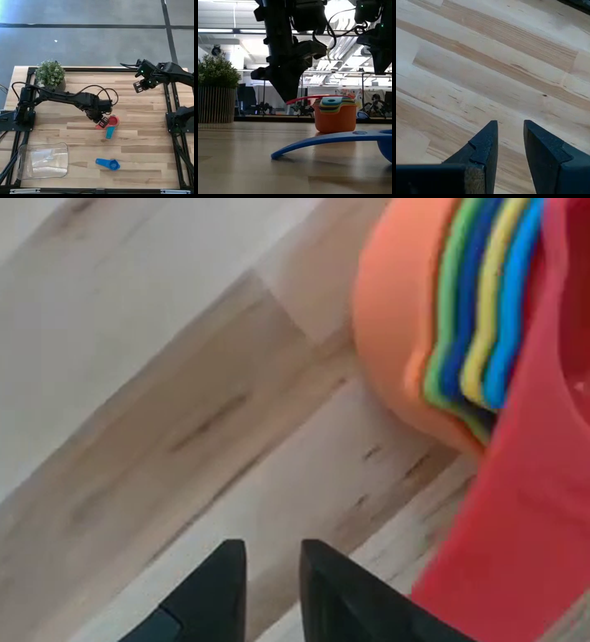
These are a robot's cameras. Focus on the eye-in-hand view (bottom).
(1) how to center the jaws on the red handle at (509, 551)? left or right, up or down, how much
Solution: right: 1.9 in; up: 0.0 in
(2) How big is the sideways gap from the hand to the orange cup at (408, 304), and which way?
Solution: right: 1.1 in
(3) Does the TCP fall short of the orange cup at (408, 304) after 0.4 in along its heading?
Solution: yes
